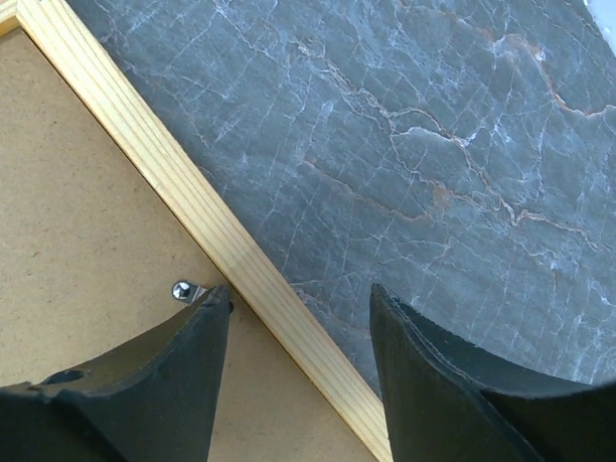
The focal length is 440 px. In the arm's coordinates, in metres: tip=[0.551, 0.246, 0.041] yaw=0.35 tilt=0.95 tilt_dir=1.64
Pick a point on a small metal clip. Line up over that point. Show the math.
Small metal clip: at (183, 292)
Spot straight below the gripper: (288, 290)
Offset right in the image ≈ -0.036 m
Offset up in the image ≈ -0.001 m
Image right, in the arm's axes = (cos(yaw), sin(yaw)) = (cos(0.35), sin(0.35)) = (0.939, 0.343)
Image up, in the arm's axes = (-sin(yaw), cos(yaw)) = (-0.343, 0.939)
Move = offset right × image right + offset up × image up = -0.036 × (0.939, 0.343) + (-0.001) × (-0.343, 0.939) = (-0.033, -0.013) m
New position = tip + move = (0.551, 0.246) + (-0.033, -0.013) = (0.518, 0.233) m
Distance to move = √((-0.033)² + (-0.013)²) = 0.035 m
Already lined up (within 0.02 m)? 0.035 ≥ 0.02, so no
